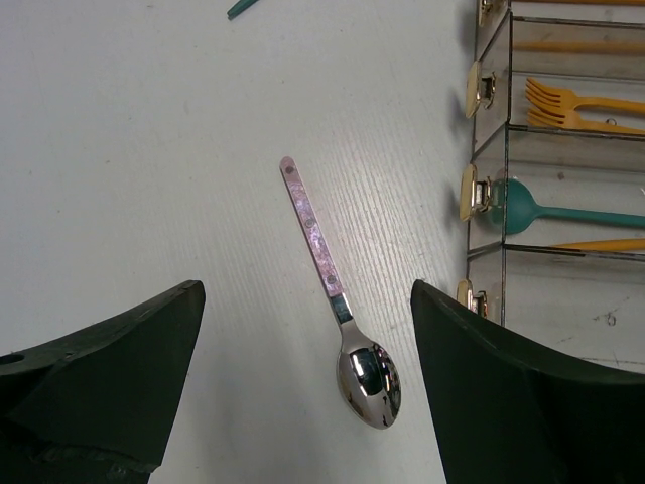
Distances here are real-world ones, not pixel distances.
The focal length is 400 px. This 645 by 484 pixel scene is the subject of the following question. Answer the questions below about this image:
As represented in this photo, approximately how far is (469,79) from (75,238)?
1.093ft

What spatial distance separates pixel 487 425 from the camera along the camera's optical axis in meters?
0.083

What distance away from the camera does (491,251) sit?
256mm

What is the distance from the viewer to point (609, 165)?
1.006ft

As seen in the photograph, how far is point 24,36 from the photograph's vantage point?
0.343m

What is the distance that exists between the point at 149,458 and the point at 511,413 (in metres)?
0.092

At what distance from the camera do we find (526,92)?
31.3cm

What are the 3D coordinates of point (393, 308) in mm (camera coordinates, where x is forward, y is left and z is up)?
(301, -54, -46)

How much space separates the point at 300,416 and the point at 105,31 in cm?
36.3

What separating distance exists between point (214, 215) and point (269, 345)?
11.1 cm

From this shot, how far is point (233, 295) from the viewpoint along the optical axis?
0.306 m

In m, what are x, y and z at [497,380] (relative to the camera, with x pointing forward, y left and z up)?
(0.079, -0.035, -0.027)

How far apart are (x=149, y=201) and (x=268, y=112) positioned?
121 millimetres

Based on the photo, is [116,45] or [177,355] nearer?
[177,355]

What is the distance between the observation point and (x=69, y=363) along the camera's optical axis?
7.2cm

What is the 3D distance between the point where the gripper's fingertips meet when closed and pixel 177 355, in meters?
0.050

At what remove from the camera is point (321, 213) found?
313mm

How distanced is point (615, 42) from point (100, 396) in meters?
0.416

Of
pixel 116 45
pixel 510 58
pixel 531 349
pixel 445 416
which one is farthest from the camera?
pixel 116 45

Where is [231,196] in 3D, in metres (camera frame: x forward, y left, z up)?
(0.317, 0.074, 0.042)

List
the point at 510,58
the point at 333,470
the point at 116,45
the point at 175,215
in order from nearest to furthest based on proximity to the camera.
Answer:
the point at 510,58
the point at 333,470
the point at 175,215
the point at 116,45

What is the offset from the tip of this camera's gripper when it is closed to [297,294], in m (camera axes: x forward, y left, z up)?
(0.155, 0.013, -0.020)

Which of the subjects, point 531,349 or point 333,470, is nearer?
point 531,349

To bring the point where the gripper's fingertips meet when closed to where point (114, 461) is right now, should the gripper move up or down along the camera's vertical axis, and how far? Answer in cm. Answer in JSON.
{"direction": "down", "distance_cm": 3.2}

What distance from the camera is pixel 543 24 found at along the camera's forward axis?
29.2 cm

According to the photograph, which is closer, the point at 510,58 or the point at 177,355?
the point at 177,355

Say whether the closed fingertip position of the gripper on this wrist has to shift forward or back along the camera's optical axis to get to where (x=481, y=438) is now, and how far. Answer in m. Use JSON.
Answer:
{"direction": "back", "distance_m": 0.063}
